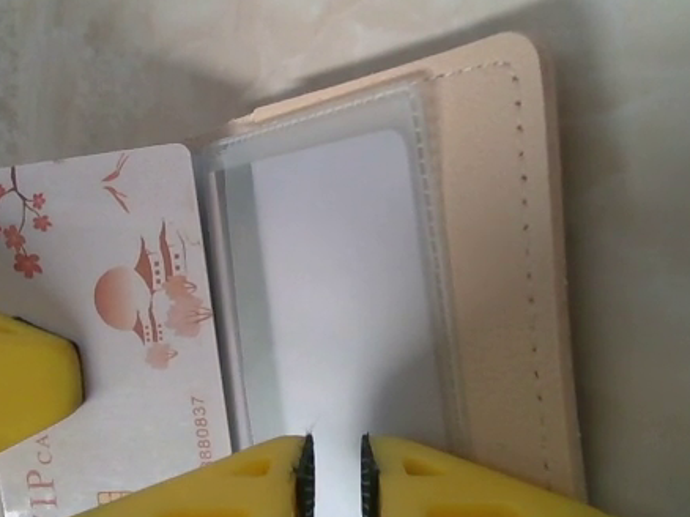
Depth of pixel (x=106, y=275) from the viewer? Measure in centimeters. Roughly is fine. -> 12
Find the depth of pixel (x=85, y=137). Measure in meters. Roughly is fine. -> 0.20
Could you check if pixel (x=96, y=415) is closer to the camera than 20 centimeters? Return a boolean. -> True
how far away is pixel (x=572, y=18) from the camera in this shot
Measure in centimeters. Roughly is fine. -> 8
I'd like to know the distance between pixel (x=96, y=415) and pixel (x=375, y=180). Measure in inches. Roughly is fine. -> 3
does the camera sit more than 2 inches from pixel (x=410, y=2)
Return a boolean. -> True
